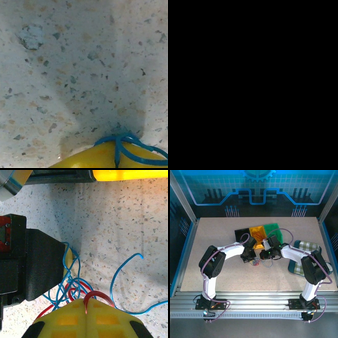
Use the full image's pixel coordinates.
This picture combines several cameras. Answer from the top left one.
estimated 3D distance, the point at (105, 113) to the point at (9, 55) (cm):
4.2
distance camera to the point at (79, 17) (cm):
6.6
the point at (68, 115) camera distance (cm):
8.2
